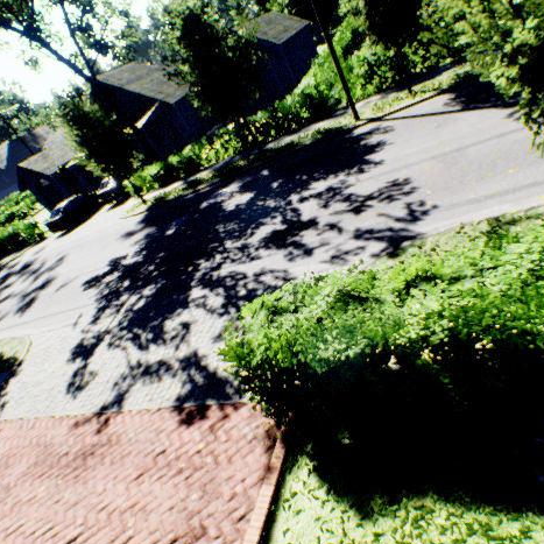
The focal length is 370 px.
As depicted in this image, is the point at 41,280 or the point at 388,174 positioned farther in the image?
the point at 41,280

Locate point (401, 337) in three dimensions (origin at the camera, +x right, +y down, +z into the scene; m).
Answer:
(1.31, 0.66, 3.69)

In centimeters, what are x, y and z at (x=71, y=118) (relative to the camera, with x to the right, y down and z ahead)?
(-979, -758, 1897)

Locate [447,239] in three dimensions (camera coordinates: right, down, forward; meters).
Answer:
(3.31, -0.61, 6.78)

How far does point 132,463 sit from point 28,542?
171 centimetres

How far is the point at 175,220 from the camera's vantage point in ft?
55.0

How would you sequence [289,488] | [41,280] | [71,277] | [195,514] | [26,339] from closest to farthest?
[289,488] → [195,514] → [26,339] → [71,277] → [41,280]

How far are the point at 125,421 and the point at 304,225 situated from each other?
6298 millimetres

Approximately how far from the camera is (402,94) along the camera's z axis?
597 inches

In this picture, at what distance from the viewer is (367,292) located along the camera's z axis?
444cm

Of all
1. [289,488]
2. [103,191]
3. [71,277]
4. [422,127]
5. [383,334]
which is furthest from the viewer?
[103,191]

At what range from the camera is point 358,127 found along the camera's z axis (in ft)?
48.8

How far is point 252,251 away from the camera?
34.8ft

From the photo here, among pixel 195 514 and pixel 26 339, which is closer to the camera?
pixel 195 514

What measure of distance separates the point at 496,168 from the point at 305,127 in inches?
475

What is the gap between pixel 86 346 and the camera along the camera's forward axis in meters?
10.8

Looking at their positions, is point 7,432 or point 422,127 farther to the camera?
point 422,127

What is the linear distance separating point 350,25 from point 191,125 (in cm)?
1706

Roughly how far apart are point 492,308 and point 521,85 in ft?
9.37

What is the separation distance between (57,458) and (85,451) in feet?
2.27

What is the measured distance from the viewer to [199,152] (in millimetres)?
21533

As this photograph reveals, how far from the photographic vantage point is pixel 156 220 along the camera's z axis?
1833cm

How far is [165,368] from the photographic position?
26.6ft
